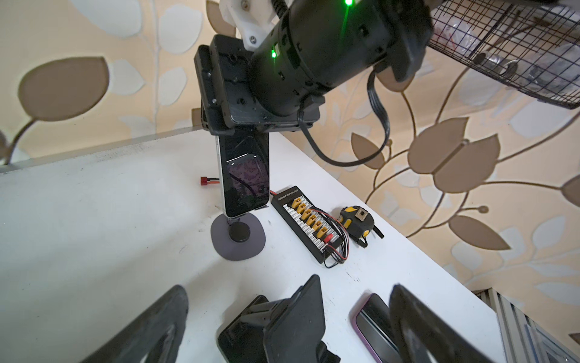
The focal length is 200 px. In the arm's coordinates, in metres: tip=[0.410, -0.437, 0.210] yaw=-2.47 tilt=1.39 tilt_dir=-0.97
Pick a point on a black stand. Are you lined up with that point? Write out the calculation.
Black stand: pixel (291, 324)
Going straight down, the gripper lands: below the image
Gap right in the image ≈ 0.030 m
Gap up in the image ≈ 0.017 m
Image right, in the arm's axes = (cos(yaw), sin(yaw)) = (cos(-2.47), sin(-2.47)) = (-0.783, -0.622)
Image up, in the arm's axes = (-sin(yaw), cos(yaw)) = (0.622, -0.783)
Move = gap right × image right + gap up × image up = 0.030 × (-0.783, -0.622) + 0.017 × (0.622, -0.783) = (-0.013, -0.032) m
Goal = tip + move = (0.410, -0.437) + (-0.013, -0.032) = (0.397, -0.469) m
Length of the move = √((-0.013)² + (-0.032)²) = 0.035 m
Lined up (within 0.02 m)? 0.035 ≥ 0.02, so no
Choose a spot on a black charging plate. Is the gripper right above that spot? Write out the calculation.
Black charging plate: pixel (309, 220)
Going straight down, the gripper lands: below the image
Gap right in the image ≈ 0.100 m
Gap up in the image ≈ 0.206 m
Image right, in the arm's axes = (cos(yaw), sin(yaw)) = (cos(-2.47), sin(-2.47)) = (-0.783, -0.622)
Image up, in the arm's axes = (-sin(yaw), cos(yaw)) = (0.622, -0.783)
Move = gap right × image right + gap up × image up = 0.100 × (-0.783, -0.622) + 0.206 × (0.622, -0.783) = (0.050, -0.223) m
Goal = tip + move = (0.410, -0.437) + (0.050, -0.223) = (0.460, -0.660) m
Length of the move = √(0.050² + (-0.223)²) = 0.229 m
Lined up (within 0.02 m)? 0.229 ≥ 0.02, so no
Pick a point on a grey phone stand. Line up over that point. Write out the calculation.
Grey phone stand: pixel (238, 239)
Going straight down, the gripper lands: below the image
Gap right in the image ≈ -0.014 m
Gap up in the image ≈ 0.150 m
Image right, in the arm's axes = (cos(yaw), sin(yaw)) = (cos(-2.47), sin(-2.47)) = (-0.783, -0.622)
Image up, in the arm's axes = (-sin(yaw), cos(yaw)) = (0.622, -0.783)
Move = gap right × image right + gap up × image up = -0.014 × (-0.783, -0.622) + 0.150 × (0.622, -0.783) = (0.104, -0.109) m
Goal = tip + move = (0.410, -0.437) + (0.104, -0.109) = (0.514, -0.546) m
Length of the move = √(0.104² + (-0.109)²) = 0.151 m
Lined up before moving (within 0.02 m)? 0.151 ≥ 0.02, so no
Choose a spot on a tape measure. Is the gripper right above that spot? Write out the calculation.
Tape measure: pixel (357, 220)
Going straight down, the gripper lands: below the image
Gap right in the image ≈ 0.200 m
Gap up in the image ≈ 0.226 m
Image right, in the arm's axes = (cos(yaw), sin(yaw)) = (cos(-2.47), sin(-2.47)) = (-0.783, -0.622)
Image up, in the arm's axes = (-sin(yaw), cos(yaw)) = (0.622, -0.783)
Move = gap right × image right + gap up × image up = 0.200 × (-0.783, -0.622) + 0.226 × (0.622, -0.783) = (-0.016, -0.301) m
Goal = tip + move = (0.410, -0.437) + (-0.016, -0.301) = (0.394, -0.738) m
Length of the move = √((-0.016)² + (-0.301)²) = 0.301 m
Lined up (within 0.02 m)? 0.301 ≥ 0.02, so no
